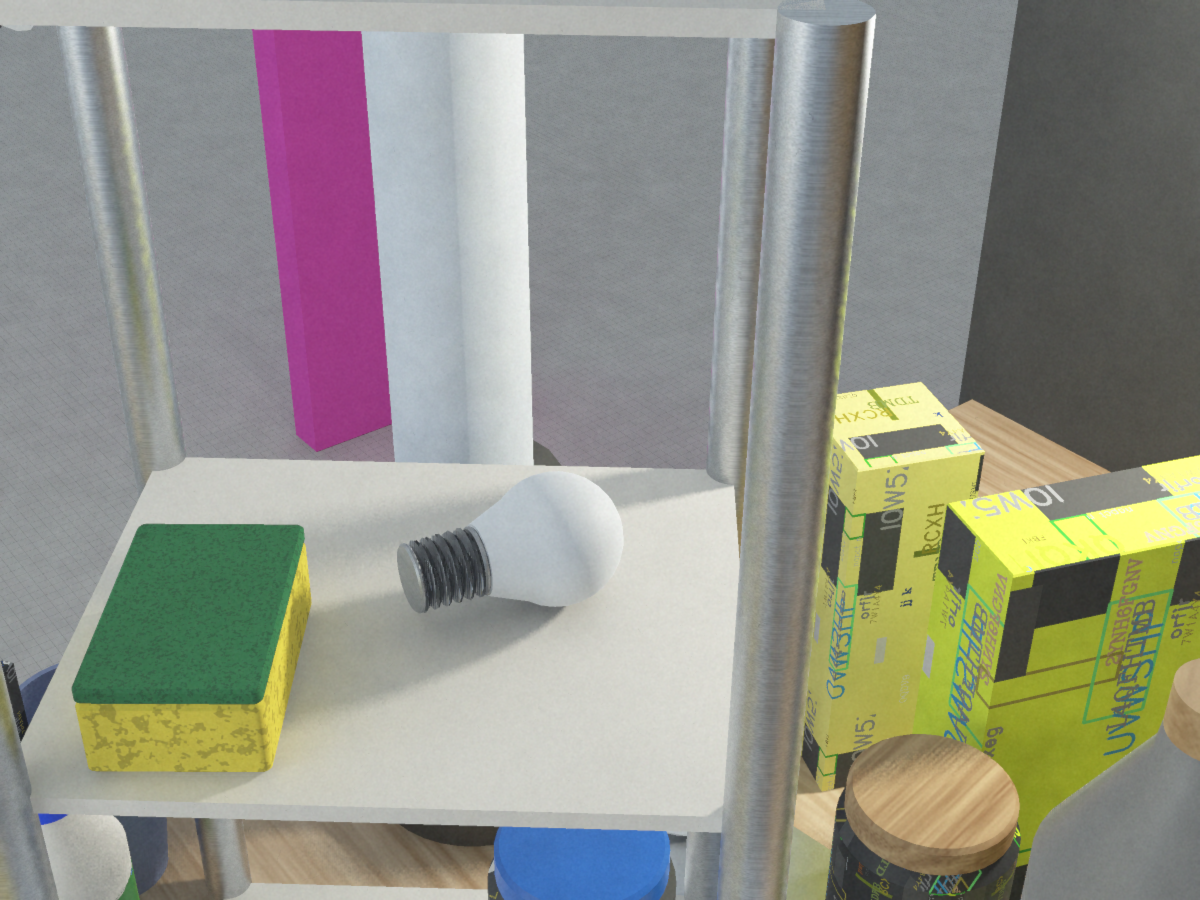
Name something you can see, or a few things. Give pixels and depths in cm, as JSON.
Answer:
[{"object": "jar", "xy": [924, 824], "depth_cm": 65.5}, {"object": "bulb", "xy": [521, 548], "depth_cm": 55.4}]

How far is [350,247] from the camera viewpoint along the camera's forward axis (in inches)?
96.77

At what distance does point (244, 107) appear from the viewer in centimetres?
390.1

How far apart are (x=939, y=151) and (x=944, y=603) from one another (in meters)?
3.125

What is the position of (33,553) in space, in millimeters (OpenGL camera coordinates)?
(-827, -151, -2356)

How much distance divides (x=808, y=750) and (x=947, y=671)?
156 mm

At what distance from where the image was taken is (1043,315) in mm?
1137

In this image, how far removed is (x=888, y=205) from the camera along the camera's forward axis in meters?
3.440

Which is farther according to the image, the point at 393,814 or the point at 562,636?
the point at 562,636

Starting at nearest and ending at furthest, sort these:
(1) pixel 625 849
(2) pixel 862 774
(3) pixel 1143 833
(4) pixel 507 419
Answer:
(3) pixel 1143 833
(1) pixel 625 849
(2) pixel 862 774
(4) pixel 507 419

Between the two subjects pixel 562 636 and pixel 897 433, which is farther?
pixel 897 433

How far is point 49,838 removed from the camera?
2.178 feet

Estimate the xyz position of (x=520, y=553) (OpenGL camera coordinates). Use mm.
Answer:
(-27, -36, -554)

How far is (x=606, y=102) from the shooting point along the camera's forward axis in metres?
3.951

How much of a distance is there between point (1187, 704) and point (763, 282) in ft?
0.603

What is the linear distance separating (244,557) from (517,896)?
176 mm

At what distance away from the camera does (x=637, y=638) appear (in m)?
0.568

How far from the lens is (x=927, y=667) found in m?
0.760
